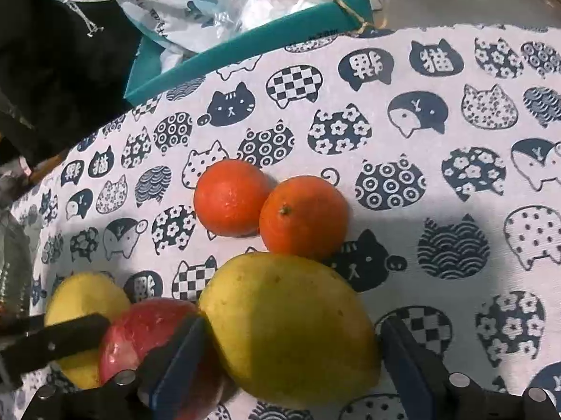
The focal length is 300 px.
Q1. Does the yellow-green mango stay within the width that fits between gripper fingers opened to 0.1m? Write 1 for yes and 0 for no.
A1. 1

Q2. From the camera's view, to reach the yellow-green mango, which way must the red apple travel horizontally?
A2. right

